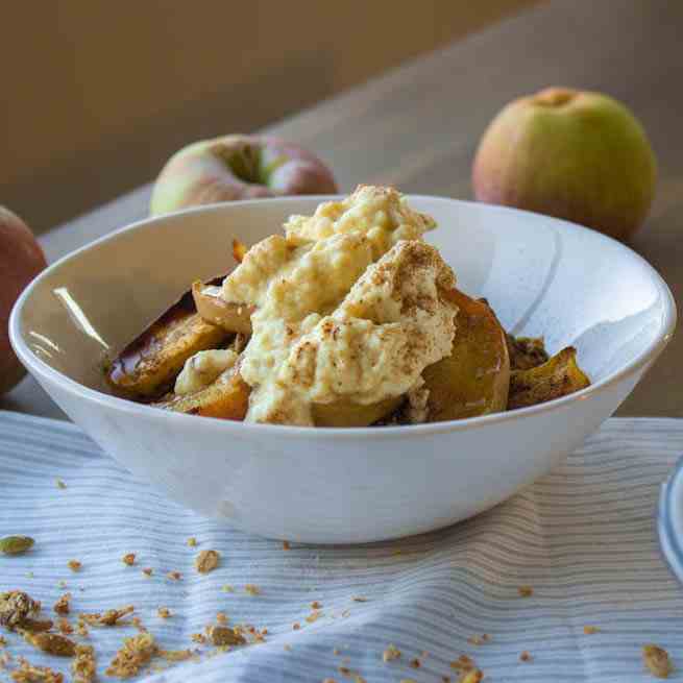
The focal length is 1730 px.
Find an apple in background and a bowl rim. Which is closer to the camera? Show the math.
Apple in background: pixel (239, 172), depth: about 78.7 cm
Bowl rim: pixel (337, 434), depth: about 46.9 cm
Depths: 46.9 < 78.7
Answer: bowl rim
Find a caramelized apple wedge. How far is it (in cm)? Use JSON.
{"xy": [470, 366], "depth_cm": 51.9}
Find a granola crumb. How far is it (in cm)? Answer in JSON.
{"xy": [106, 616], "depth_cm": 50.6}
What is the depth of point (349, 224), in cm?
54.0
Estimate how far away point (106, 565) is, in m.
0.536
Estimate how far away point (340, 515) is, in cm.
50.0
